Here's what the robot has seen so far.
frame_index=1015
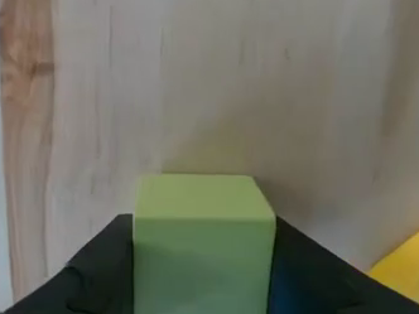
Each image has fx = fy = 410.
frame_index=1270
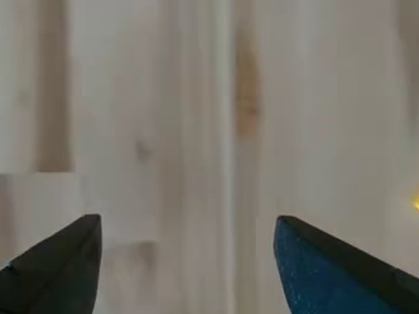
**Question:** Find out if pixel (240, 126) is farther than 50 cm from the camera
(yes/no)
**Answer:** no

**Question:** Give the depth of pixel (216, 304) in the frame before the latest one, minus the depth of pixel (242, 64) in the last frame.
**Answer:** -13.5 cm

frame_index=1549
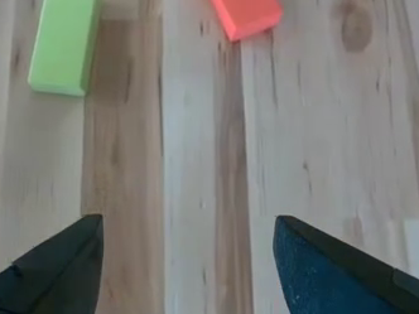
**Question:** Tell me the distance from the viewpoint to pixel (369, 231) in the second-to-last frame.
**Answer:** 24.6 cm

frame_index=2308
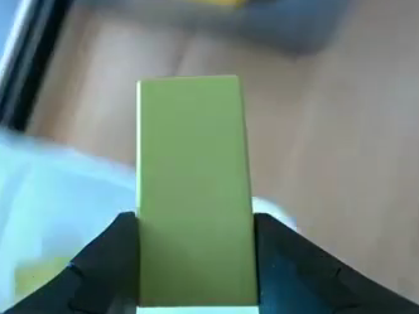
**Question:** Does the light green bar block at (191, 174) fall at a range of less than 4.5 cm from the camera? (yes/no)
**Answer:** no

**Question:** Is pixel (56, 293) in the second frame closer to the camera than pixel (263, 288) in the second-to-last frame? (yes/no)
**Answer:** yes

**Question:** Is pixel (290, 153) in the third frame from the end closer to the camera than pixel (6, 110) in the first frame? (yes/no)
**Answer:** no

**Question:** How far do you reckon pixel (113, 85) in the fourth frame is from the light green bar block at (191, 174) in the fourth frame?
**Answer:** 18.0 cm

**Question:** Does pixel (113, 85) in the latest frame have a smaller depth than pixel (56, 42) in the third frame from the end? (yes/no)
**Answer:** no

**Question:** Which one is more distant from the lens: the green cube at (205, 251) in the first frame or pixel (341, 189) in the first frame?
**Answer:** pixel (341, 189) in the first frame

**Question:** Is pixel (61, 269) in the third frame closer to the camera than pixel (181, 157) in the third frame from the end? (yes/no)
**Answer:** yes

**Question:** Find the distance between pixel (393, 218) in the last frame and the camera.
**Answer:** 22.0 cm

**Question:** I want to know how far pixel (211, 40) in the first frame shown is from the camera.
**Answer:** 10.6 cm

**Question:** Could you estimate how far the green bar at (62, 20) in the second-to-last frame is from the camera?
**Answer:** 21.5 cm

